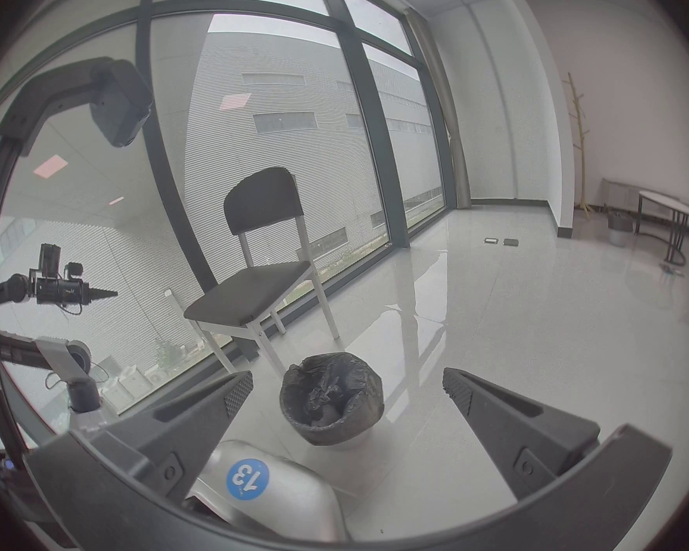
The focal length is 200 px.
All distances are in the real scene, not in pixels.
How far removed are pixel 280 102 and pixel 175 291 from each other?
122.0 cm

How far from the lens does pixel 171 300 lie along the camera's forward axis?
2.593 ft

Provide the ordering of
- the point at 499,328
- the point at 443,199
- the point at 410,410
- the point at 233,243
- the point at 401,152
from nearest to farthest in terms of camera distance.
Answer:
the point at 410,410 → the point at 499,328 → the point at 233,243 → the point at 401,152 → the point at 443,199

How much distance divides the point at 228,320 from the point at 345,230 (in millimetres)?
1127

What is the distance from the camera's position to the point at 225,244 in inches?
37.03

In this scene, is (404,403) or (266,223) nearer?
(404,403)

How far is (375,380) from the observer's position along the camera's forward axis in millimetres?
460

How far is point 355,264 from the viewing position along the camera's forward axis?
1.559 m

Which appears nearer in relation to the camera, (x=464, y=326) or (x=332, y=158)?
(x=464, y=326)

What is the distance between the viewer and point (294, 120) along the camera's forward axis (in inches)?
41.11

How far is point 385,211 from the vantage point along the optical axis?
5.588 ft

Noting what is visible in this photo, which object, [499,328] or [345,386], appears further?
[499,328]

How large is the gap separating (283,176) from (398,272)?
1016 millimetres

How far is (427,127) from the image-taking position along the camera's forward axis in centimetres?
208.7

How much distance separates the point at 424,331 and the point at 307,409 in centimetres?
60.6

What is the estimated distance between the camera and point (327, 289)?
1.331m

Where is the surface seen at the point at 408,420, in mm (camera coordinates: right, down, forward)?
(202, 456, 534)

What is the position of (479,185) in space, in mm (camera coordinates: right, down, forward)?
(1901, -1263, 2346)

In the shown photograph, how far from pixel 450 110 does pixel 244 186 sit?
2746mm

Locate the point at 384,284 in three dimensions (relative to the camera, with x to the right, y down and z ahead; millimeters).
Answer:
(259, 57, 1309)

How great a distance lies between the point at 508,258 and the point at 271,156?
5.475 ft

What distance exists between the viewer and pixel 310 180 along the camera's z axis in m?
1.213

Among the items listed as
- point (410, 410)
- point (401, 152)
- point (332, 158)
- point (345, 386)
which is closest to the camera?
point (345, 386)
